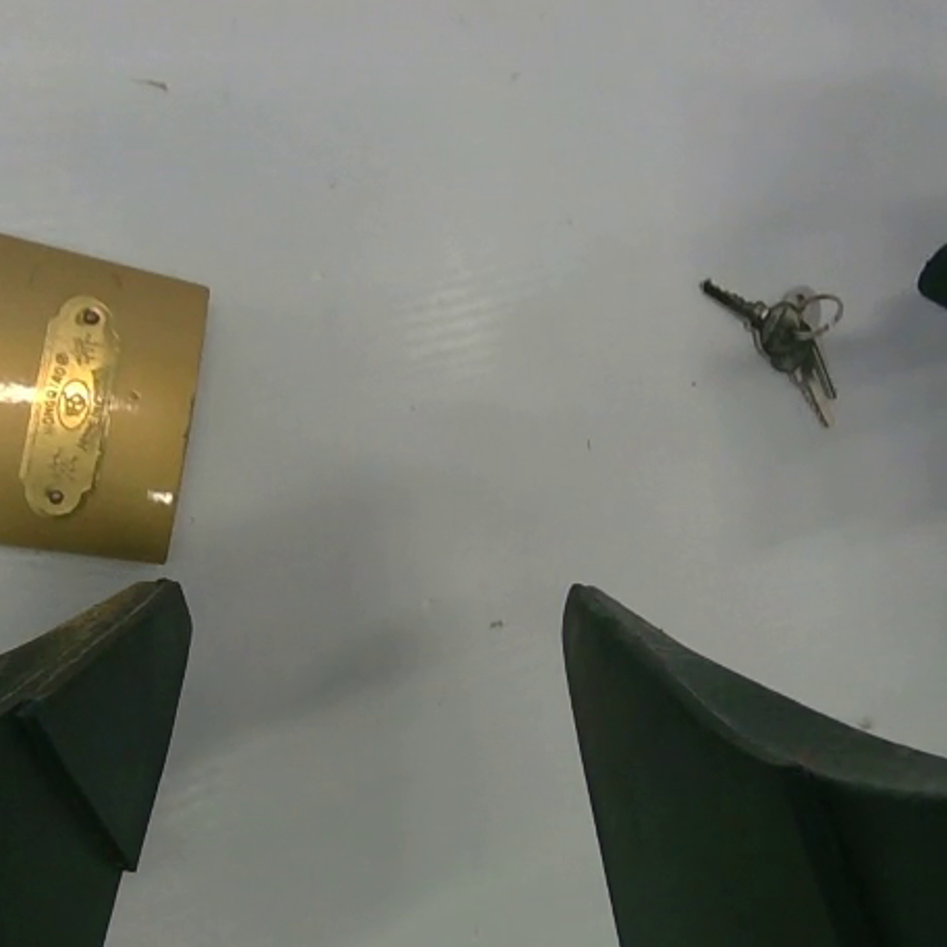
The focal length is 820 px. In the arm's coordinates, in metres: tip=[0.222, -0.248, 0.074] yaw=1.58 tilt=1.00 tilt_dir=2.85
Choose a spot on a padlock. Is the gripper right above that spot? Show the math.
Padlock: at (67, 414)
Spot straight below the gripper: (271, 579)
Error right in the picture: about -0.051 m
Error up in the picture: about 0.037 m
Picture right, in the arm's axes = (cos(yaw), sin(yaw)) = (cos(1.58), sin(1.58)) = (-0.009, 1.000)
Picture up, in the arm's axes = (-sin(yaw), cos(yaw)) = (-1.000, -0.009)
Move = error right * picture right + error up * picture up = -0.051 * (-0.009, 1.000) + 0.037 * (-1.000, -0.009) = (-0.037, -0.051) m
Goal = tip + move = (0.222, -0.248) + (-0.037, -0.051) = (0.185, -0.299) m
Length of the move = sqrt((-0.037)^2 + (-0.051)^2) = 0.063 m
Lined up (within 0.02 m)? 0.063 >= 0.02, so no
